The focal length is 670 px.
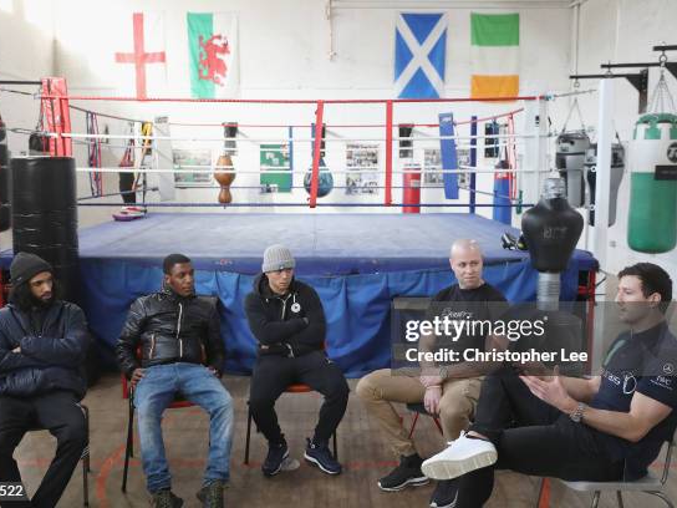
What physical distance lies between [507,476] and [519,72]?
8.29 metres

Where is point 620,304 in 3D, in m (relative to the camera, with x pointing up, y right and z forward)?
(-0.16, 0.91, 2.19)

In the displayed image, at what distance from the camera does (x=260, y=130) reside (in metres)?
10.1

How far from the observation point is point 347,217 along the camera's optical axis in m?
7.39

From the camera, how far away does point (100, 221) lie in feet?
34.6

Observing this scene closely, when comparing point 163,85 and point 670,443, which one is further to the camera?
point 163,85

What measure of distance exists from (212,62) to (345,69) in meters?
1.97

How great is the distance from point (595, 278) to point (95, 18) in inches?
332

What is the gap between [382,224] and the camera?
6410mm

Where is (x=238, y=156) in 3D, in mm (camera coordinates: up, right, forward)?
(1476, -1514, 10154)

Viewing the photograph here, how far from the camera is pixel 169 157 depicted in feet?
27.4

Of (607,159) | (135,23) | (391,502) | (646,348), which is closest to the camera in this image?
(646,348)

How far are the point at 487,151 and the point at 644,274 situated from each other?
841 centimetres

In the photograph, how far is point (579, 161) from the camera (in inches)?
268

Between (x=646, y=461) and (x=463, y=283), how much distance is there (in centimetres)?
118

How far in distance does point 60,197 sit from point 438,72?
286 inches

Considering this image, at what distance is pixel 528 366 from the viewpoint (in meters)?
2.67

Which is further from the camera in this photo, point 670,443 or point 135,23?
point 135,23

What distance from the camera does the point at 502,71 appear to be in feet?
33.2

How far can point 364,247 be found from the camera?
4767 mm

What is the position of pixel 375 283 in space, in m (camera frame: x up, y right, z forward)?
(-0.19, 0.23, 4.29)

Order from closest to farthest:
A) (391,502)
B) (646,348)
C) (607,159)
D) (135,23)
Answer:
(646,348)
(391,502)
(607,159)
(135,23)

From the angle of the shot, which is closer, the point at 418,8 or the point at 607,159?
the point at 607,159
